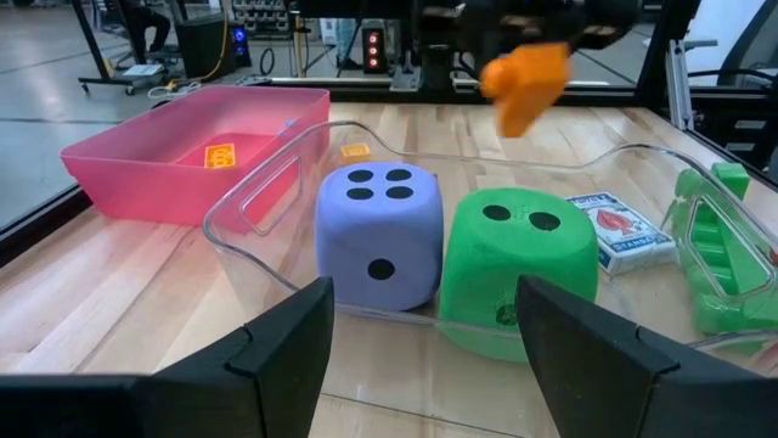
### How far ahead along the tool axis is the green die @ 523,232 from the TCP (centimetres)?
About 10.1 cm along the axis.

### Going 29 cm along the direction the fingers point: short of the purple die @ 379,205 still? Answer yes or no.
No.

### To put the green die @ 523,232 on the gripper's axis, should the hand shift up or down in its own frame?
It's down in the gripper's frame.

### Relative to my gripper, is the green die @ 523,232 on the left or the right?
Confirmed: right.

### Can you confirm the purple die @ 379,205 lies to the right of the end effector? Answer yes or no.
No.

